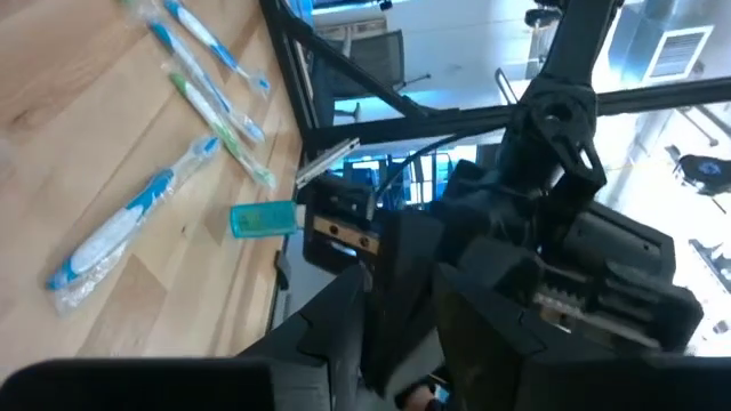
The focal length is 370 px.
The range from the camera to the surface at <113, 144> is 9.1 in.
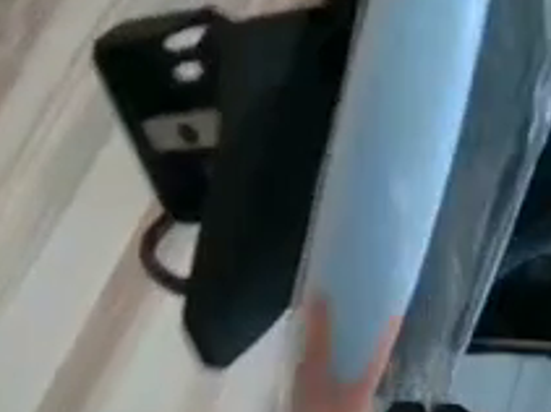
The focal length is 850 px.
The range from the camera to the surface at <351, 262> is 4.3 in.
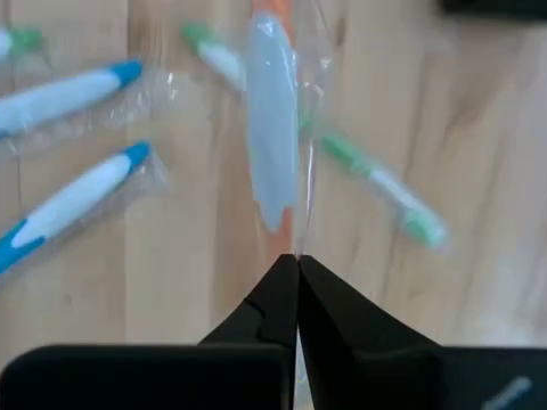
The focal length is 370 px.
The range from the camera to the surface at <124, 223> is 6.9 in.
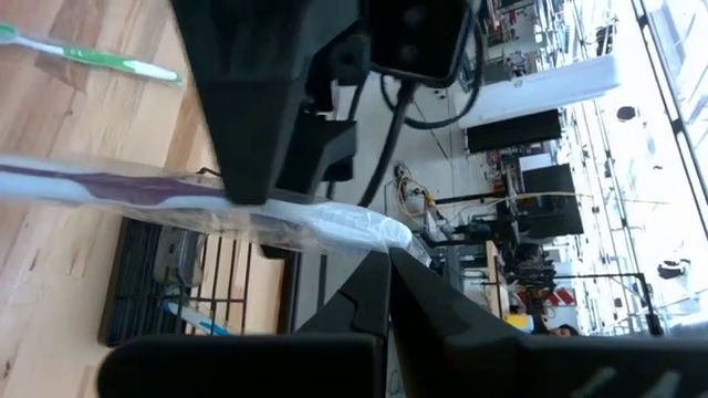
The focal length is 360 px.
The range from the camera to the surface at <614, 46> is 165.6 in.
